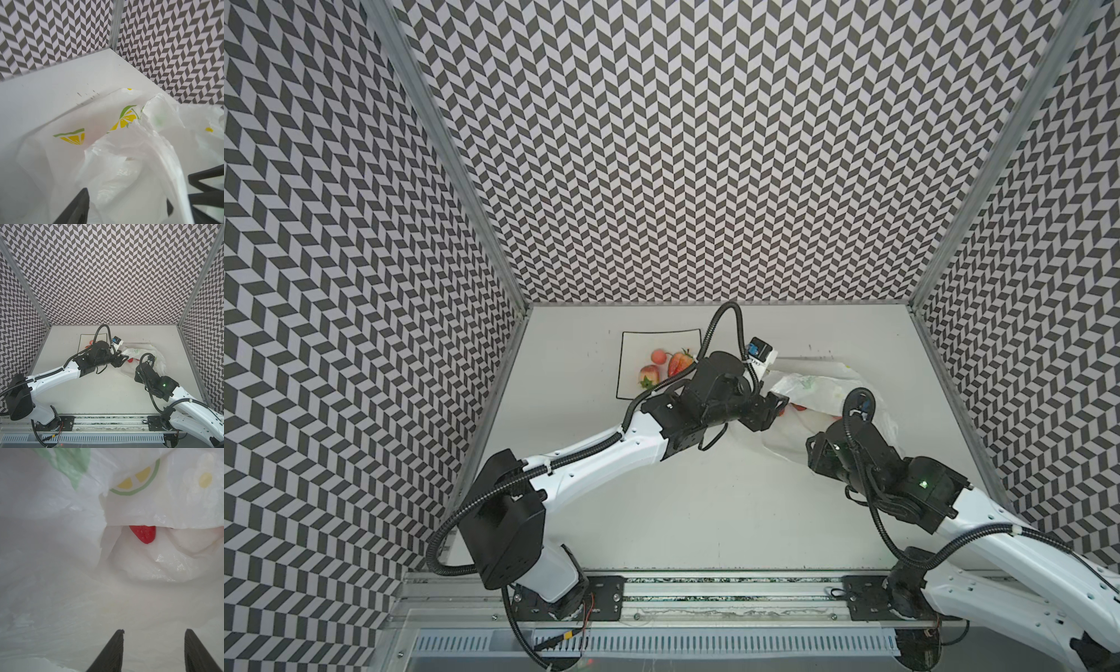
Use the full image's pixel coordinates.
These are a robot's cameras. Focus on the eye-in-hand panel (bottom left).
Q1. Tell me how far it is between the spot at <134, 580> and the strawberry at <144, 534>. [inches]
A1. 3.8 in

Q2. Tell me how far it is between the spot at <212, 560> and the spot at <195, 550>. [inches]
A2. 1.3 in

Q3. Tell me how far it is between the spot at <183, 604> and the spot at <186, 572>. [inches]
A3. 2.3 in

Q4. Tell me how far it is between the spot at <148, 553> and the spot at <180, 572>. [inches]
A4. 3.0 in

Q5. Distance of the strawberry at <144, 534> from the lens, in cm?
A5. 23.4 cm

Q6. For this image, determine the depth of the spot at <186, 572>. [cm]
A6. 21.3 cm

